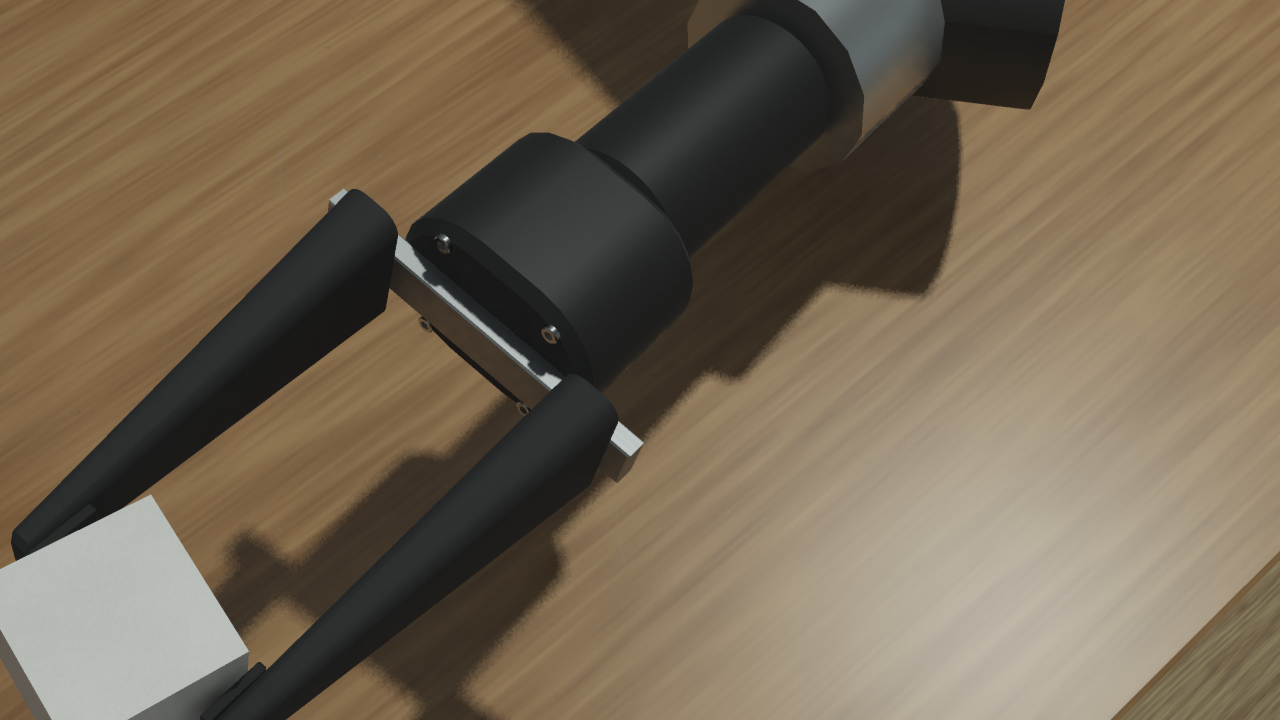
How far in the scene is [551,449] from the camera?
0.358 metres

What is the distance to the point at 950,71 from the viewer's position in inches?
18.56

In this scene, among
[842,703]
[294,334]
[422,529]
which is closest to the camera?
[422,529]

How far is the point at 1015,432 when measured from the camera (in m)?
0.511

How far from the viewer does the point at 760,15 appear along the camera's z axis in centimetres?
44.3

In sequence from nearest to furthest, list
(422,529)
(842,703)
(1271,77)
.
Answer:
(422,529) → (842,703) → (1271,77)

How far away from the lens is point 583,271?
1.242ft

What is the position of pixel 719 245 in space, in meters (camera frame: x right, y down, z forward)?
(0.027, -0.039, 0.542)

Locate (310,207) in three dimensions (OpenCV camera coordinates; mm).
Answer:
(-112, -52, 547)

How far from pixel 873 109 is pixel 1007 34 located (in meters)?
0.049

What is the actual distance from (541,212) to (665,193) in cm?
3.6

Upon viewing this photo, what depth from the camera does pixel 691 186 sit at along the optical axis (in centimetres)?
40.7

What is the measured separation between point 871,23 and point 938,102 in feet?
0.465

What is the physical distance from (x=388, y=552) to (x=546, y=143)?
113 millimetres

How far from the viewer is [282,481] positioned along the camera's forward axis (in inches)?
19.64

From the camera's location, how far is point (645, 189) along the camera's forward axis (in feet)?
1.312

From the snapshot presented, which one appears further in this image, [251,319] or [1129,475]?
[1129,475]

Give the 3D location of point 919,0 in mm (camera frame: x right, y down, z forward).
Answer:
(78, -101, 450)

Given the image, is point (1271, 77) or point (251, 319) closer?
point (251, 319)

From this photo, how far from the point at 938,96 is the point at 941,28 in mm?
32

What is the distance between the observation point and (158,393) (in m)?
0.351

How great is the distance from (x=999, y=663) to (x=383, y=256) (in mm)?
223
